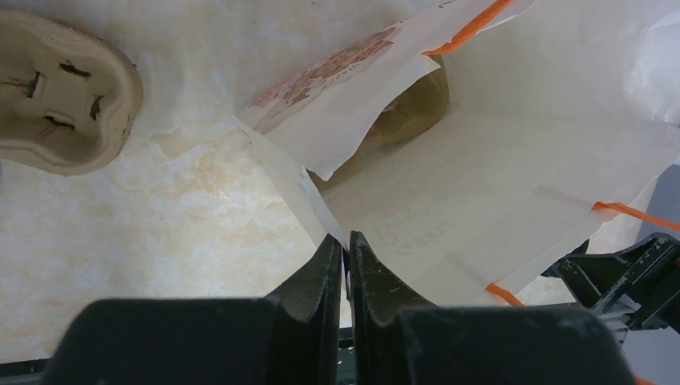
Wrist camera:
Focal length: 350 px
point (143,129) depth estimate:
33.8 centimeters.
point (78,46) or point (438,122) farther away:
Point (438,122).
further back: point (613,44) or point (102,176):
Point (102,176).
point (40,157) range from camera:
25.8 centimeters.
point (593,95) camera depth:
23.4 centimeters.
distance between point (78,46) and point (102,176):
13.5 centimeters.
